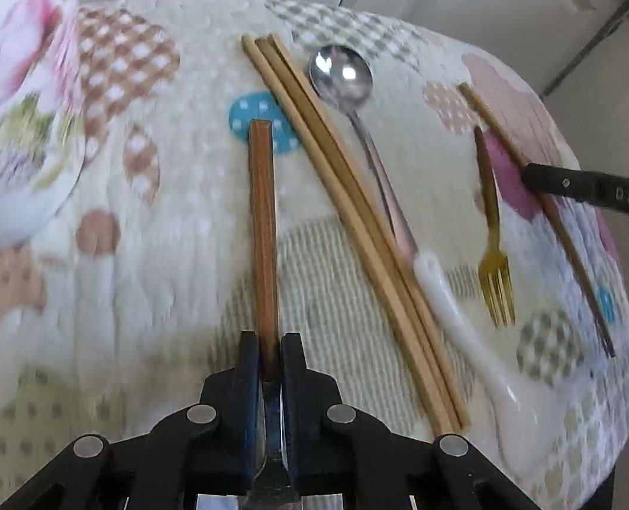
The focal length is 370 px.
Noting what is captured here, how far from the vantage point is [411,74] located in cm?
23.1

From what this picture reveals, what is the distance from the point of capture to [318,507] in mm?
112

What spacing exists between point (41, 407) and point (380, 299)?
0.460 feet

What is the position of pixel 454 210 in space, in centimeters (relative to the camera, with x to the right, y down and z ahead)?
(7.8, -2.5, 19.1)

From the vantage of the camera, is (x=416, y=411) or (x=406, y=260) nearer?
(x=416, y=411)

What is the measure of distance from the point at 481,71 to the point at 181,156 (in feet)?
0.911

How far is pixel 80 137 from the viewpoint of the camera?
4.79 inches

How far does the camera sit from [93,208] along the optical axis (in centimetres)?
12.6

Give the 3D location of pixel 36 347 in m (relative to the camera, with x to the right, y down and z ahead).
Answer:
(-0.098, 0.033, 0.099)

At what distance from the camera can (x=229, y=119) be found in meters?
0.164

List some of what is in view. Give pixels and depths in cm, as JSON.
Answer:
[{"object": "white ceramic spoon", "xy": [467, 334], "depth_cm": 16.1}, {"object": "small gold fork", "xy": [494, 251], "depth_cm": 18.9}, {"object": "wooden handle", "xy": [263, 227], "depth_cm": 14.5}, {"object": "metal spoon", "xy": [341, 74], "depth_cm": 18.2}]

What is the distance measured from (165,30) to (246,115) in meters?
0.086

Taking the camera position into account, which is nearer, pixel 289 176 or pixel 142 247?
pixel 142 247

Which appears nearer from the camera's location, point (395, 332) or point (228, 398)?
point (228, 398)

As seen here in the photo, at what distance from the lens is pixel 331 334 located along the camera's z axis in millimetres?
140

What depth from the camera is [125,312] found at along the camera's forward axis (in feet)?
0.382

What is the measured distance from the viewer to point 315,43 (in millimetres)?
210

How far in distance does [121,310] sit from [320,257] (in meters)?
0.081
